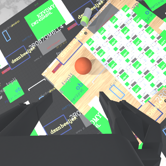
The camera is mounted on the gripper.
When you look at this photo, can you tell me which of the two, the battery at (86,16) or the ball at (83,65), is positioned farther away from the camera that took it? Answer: The battery
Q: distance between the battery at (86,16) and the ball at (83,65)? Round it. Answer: 7in
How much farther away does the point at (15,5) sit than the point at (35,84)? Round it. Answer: 29in
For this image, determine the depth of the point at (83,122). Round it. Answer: 12in
